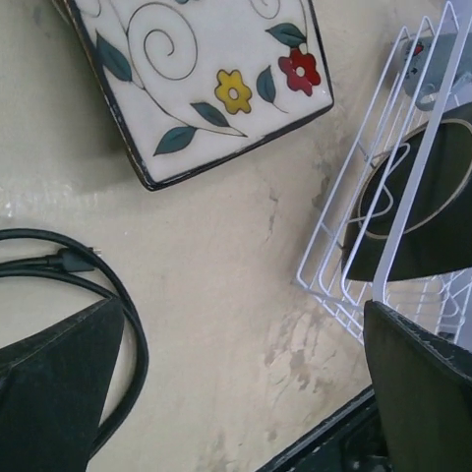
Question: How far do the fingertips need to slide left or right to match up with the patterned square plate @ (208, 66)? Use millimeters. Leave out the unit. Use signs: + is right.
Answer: -29

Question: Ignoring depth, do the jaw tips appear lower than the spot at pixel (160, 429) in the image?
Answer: no

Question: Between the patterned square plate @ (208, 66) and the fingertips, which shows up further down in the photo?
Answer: the fingertips

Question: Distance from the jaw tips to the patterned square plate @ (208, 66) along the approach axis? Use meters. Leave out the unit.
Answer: 0.196

